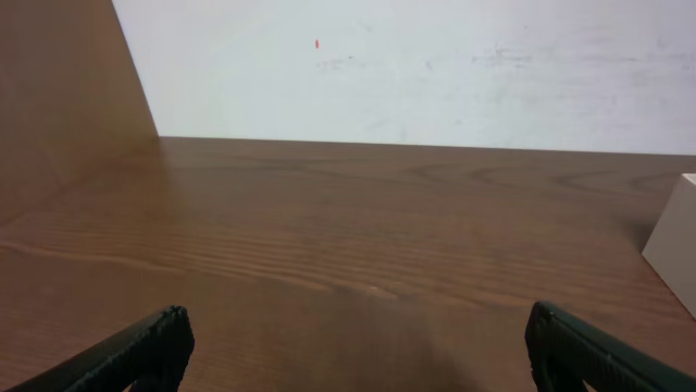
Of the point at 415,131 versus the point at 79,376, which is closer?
the point at 79,376

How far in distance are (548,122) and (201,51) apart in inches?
23.18

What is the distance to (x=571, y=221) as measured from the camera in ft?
1.354

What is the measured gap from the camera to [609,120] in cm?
53.7

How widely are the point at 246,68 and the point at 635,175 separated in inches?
24.59

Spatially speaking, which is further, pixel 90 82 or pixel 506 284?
pixel 90 82

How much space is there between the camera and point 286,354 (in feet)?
0.919

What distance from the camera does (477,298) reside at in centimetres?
31.9

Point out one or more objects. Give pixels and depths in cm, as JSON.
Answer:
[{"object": "box", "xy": [676, 245], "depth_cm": 30.7}]

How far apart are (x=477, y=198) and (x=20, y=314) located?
1.671 feet

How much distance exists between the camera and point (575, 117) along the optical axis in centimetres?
54.4

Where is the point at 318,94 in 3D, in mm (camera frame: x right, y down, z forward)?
(-55, -176, 606)

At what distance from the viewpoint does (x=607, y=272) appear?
1.114ft

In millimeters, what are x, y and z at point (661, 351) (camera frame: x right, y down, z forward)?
(238, 118, 267)

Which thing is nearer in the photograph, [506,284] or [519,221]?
[506,284]

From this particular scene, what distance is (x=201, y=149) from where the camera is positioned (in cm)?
65.1

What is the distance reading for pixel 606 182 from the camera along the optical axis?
48.4 centimetres

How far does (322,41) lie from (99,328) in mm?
474
